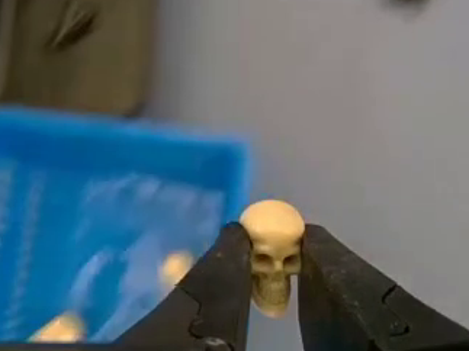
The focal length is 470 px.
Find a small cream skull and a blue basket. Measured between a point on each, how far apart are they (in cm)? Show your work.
Small cream skull: pixel (275, 251), depth: about 9.7 cm
Blue basket: pixel (87, 251), depth: about 23.2 cm
Offset in the image plane: about 7.7 cm
Depth offset = 23.2 - 9.7 = 13.5 cm
Straight-line distance = sqrt(offset in the image plane^2 + depth offset^2) = sqrt(7.7^2 + 13.5^2) = 15.5 cm
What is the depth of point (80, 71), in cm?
24.7
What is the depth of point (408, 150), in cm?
22.0
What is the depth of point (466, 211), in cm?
21.3
